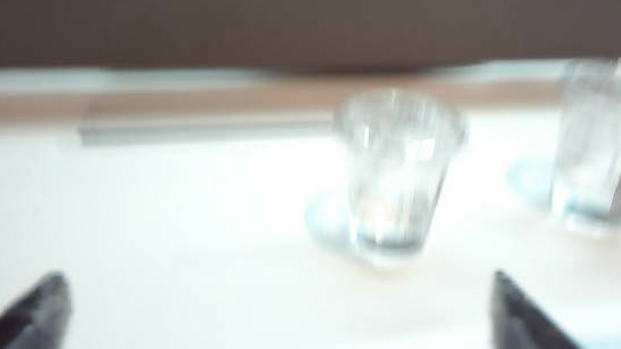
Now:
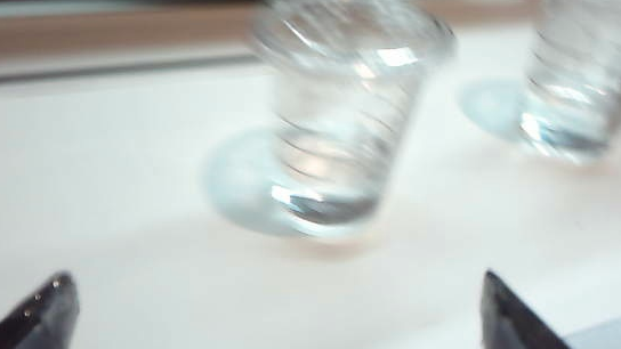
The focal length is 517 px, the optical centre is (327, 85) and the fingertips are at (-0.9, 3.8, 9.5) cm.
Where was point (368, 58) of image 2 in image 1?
[406, 143]
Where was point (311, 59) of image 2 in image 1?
[368, 141]
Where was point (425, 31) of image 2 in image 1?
[449, 125]
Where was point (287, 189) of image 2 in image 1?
[357, 228]
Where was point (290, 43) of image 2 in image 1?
[355, 128]
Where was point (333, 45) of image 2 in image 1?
[384, 132]
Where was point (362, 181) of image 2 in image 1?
[406, 226]
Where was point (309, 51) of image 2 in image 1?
[367, 136]
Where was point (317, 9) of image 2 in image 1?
[376, 105]
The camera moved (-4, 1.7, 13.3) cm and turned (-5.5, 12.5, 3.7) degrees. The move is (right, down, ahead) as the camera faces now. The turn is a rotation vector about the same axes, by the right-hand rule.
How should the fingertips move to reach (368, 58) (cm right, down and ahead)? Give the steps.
Same point in image 1: (406, 143)
Lens distortion: small
With the camera's turn undone = (406, 143) rotated by (5.5, -12.5, -3.7) degrees = (294, 91)
Parallax in x = 294 - 368 = -74 px
Pixels from centre = 294 - 327 = -33 px
Depth = (focal length × move right - pixels from centre × move ahead) / parallax = (517 × (-4) - (-33) × 13.3) / (-74) = (-2068 - (-438.9)) / (-74) = -1629.1 / (-74) = 22.0 cm
Right of the camera = (x - centre x) × depth / focal length = (368 - 327) × 22.0 / 517 = 1.7 cm
Down from the camera = (y - centre y) × depth / focal length = (58 - 85) × 22.0 / 517 = -1.1 cm
Offset = (right, down, depth) - fingertips = (1.7, -1.1, 22.0) - (-0.9, 3.8, 9.5) = (2.6, -4.9, 12.5) cm
Between the fingers? no
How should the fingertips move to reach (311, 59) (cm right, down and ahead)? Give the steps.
Same point in image 1: (368, 141)
Lens distortion: small
With the camera's turn undone = (368, 141) rotated by (5.5, -12.5, -3.7) degrees = (257, 92)
Parallax in x = 257 - 311 = -54 px
Pixels from centre = 257 - 327 = -70 px
Depth = (focal length × move right - pixels from centre × move ahead) / parallax = (517 × (-4) - (-70) × 13.3) / (-54) = (-2068 - (-931)) / (-54) = -1137 / (-54) = 21.1 cm
Right of the camera = (x - centre x) × depth / focal length = (311 - 327) × 21.1 / 517 = -0.7 cm
Down from the camera = (y - centre y) × depth / focal length = (59 - 85) × 21.1 / 517 = -1.1 cm
Offset = (right, down, depth) - fingertips = (-0.7, -1.1, 21.1) - (-0.9, 3.8, 9.5) = (0.2, -4.9, 11.6) cm
Between the fingers? no
